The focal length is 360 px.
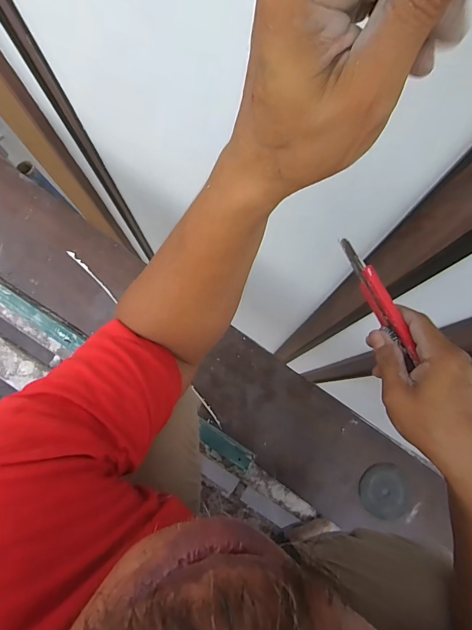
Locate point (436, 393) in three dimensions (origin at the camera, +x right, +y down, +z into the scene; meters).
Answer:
(0.162, 0.063, 0.289)

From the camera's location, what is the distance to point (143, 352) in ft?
1.033

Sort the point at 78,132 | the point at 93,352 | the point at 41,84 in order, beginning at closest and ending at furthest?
the point at 93,352 → the point at 41,84 → the point at 78,132

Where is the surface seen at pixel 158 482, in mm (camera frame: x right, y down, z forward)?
(-95, 206, 440)

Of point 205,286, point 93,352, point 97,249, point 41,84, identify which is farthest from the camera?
point 41,84

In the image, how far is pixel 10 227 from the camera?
80.5 cm

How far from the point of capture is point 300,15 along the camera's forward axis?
132 millimetres

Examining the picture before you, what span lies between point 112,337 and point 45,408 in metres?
0.086

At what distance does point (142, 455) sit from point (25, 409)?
98mm

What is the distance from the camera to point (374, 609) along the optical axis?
0.374 m

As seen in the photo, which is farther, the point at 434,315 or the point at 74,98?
the point at 74,98

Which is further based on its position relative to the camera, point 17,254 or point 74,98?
point 74,98

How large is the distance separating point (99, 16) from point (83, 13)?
0.102 ft

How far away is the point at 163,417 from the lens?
0.319 metres

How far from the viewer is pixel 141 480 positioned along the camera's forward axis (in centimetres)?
42.6

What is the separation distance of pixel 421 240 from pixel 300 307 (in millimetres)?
544

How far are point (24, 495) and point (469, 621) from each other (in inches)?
15.32

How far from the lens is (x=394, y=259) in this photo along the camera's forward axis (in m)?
0.604

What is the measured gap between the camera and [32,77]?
90.0 cm

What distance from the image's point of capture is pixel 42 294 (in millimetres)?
785

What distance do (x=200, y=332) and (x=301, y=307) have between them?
765 millimetres

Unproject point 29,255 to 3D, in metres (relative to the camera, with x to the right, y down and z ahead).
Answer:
(-0.460, -0.133, 0.797)

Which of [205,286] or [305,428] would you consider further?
[305,428]
